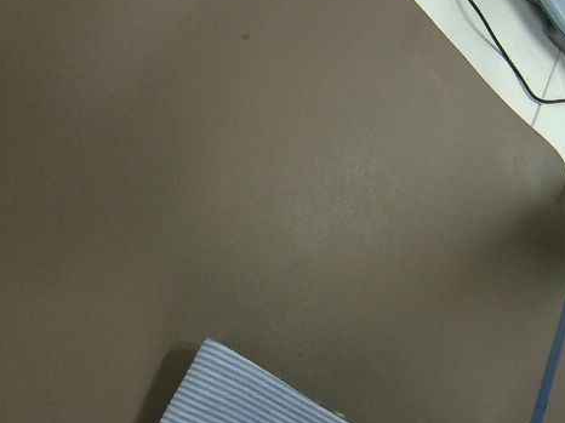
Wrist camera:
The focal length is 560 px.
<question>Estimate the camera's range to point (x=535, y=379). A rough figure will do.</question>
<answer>Close to 35 cm.</answer>
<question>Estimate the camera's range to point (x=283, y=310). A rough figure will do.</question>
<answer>Close to 27 cm.</answer>
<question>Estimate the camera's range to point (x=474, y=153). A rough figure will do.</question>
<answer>Close to 36 cm.</answer>
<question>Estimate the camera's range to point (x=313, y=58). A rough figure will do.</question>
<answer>Close to 31 cm.</answer>
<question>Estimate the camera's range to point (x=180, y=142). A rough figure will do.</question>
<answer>Close to 26 cm.</answer>
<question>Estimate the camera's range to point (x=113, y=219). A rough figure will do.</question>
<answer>Close to 23 cm.</answer>
